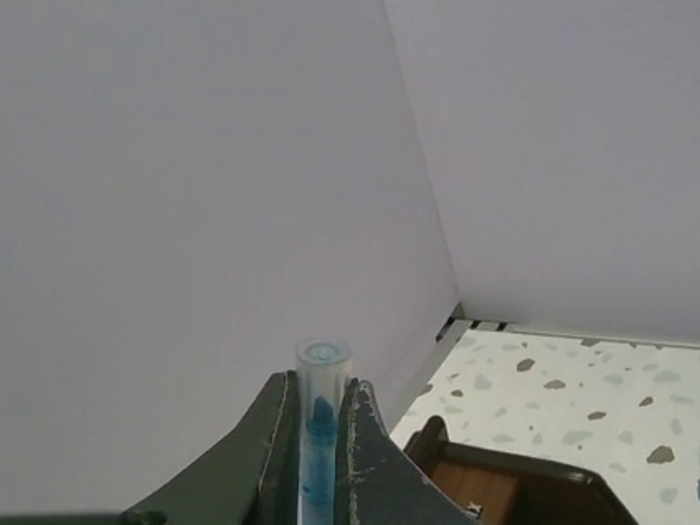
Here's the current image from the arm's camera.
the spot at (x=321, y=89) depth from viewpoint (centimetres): 51.3
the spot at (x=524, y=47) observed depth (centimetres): 53.3
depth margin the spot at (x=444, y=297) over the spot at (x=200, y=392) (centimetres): 25.6
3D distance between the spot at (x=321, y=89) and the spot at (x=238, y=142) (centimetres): 10.2
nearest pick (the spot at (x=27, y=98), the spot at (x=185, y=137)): spot at (x=27, y=98)
